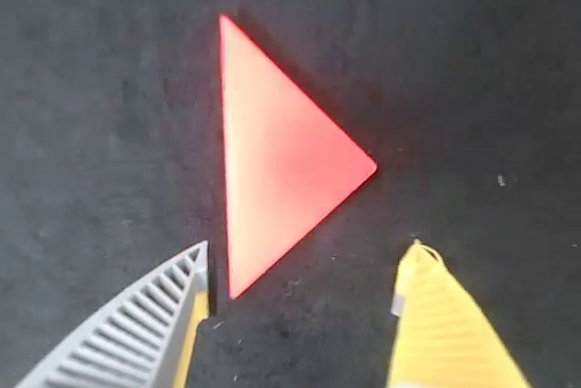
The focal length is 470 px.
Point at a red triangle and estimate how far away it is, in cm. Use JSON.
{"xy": [280, 159], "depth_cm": 15.8}
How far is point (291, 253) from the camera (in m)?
0.168
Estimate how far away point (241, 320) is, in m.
0.177
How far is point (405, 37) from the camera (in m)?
0.150
